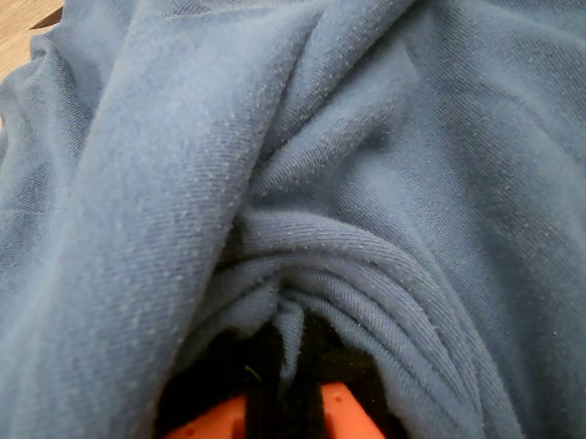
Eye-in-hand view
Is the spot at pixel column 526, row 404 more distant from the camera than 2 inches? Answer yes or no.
Yes.
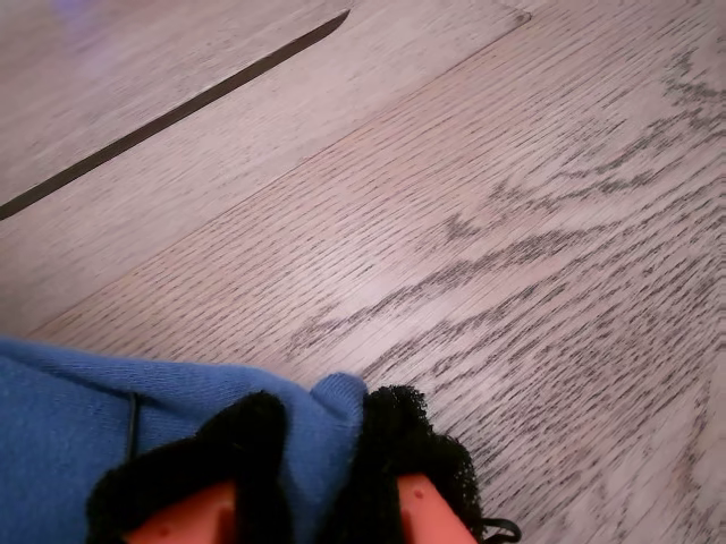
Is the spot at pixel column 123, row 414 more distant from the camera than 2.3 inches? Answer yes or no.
Yes.
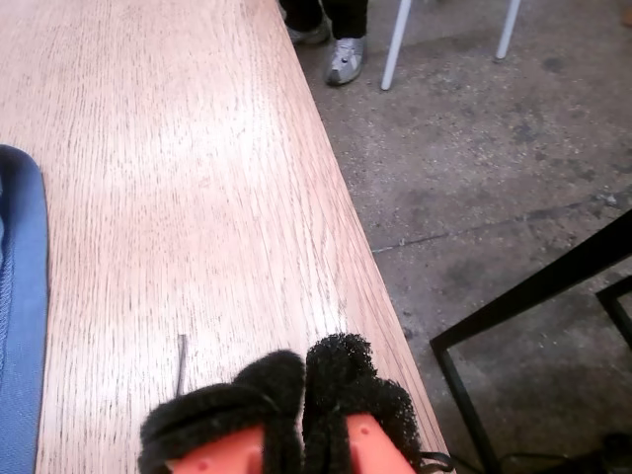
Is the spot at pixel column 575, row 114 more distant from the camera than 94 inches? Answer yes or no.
No.
